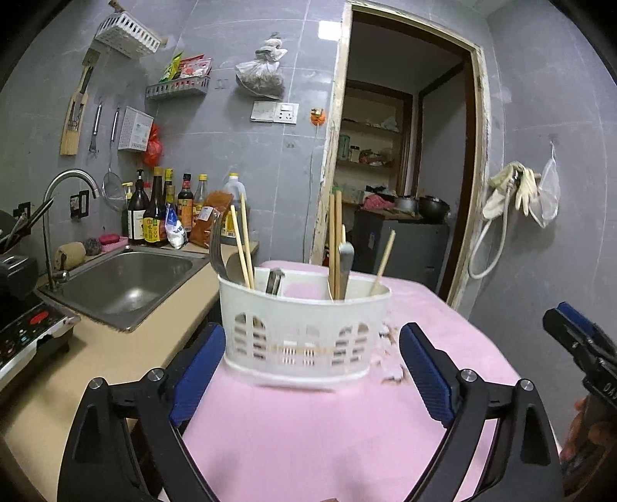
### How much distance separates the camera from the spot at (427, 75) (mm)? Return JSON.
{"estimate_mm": 1416}

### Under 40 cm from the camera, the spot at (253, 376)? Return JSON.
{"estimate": true}

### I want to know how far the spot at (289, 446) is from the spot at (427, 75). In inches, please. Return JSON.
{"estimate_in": 95.7}

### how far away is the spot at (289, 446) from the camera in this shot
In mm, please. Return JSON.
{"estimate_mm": 172}

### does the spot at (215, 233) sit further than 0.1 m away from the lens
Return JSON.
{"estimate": true}

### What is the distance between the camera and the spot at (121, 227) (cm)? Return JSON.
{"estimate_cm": 66.8}

